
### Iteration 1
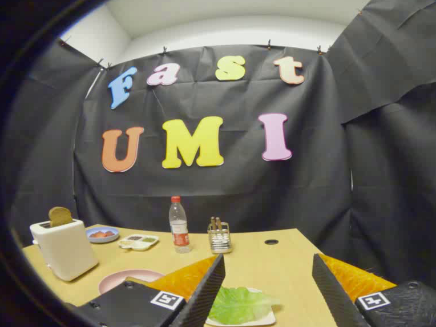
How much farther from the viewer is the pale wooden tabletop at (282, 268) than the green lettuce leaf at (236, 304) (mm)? Around 176mm.
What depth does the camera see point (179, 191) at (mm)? Around 1015mm.
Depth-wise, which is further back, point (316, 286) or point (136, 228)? Point (136, 228).
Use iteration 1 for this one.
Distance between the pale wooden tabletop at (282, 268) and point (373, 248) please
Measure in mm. Around 591mm.
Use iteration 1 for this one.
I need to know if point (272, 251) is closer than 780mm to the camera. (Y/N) Y.

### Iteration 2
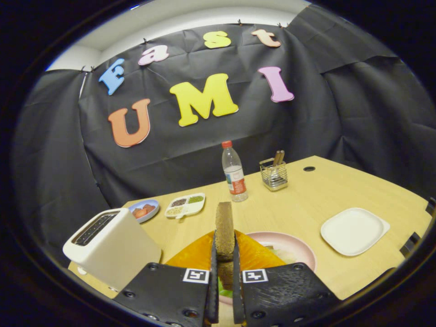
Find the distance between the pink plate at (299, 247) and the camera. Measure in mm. Around 182mm.
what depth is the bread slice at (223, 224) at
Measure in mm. Around 119mm.
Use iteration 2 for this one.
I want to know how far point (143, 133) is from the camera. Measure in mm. Around 810mm.
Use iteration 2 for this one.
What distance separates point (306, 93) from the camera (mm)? Around 747mm.

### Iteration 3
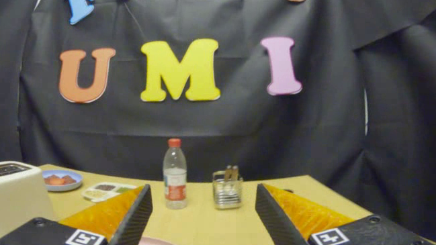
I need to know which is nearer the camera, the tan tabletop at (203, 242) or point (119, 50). The tan tabletop at (203, 242).

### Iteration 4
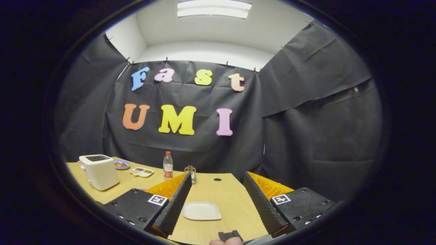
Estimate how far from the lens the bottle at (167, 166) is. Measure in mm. Around 572mm.
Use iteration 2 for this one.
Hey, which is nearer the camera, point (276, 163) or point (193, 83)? Point (276, 163).
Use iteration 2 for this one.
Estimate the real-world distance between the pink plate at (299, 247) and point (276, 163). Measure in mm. Around 337mm.
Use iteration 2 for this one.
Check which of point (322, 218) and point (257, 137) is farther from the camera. Point (257, 137).
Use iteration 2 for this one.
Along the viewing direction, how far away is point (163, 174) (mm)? Around 861mm.
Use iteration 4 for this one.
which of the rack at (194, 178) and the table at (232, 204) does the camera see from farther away The rack.
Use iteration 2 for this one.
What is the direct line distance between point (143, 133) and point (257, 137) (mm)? Around 708mm.
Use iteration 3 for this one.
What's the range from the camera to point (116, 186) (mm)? Around 675mm.
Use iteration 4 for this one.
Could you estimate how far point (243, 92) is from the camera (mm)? Around 1183mm.
